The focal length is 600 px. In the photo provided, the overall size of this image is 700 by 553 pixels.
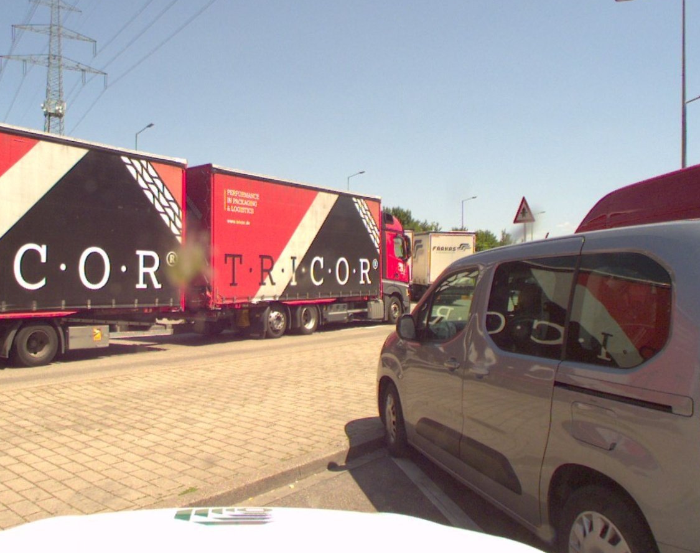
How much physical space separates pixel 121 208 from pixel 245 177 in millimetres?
3713

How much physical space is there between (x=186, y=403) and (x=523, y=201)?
13990 mm

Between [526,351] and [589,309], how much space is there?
0.39 m

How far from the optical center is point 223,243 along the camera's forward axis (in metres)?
13.4

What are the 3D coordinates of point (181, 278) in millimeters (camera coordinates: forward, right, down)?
(12994, -3839, 52)

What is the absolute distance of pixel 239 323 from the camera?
14.5 m

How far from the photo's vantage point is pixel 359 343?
41.9 feet

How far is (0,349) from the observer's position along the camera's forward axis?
347 inches

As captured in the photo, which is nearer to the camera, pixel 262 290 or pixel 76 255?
pixel 76 255

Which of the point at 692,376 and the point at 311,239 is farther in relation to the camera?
the point at 311,239

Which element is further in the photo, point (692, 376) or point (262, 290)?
point (262, 290)

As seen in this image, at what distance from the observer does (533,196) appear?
18298 millimetres

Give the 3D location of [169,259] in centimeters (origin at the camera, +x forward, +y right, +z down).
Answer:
(1191, -377, -35)

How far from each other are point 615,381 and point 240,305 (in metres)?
11.8

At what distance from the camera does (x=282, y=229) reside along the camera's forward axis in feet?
49.9

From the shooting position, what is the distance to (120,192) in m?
10.8

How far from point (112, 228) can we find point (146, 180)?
1325mm

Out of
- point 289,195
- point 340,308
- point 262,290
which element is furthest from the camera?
point 340,308

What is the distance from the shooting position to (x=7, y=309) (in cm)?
880

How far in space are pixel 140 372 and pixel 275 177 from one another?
8.00 meters

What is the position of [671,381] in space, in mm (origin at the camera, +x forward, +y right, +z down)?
(2504, 1110, 376)

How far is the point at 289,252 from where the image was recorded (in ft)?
50.8

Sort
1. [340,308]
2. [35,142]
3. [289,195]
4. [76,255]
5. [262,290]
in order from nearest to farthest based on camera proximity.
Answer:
1. [35,142]
2. [76,255]
3. [262,290]
4. [289,195]
5. [340,308]
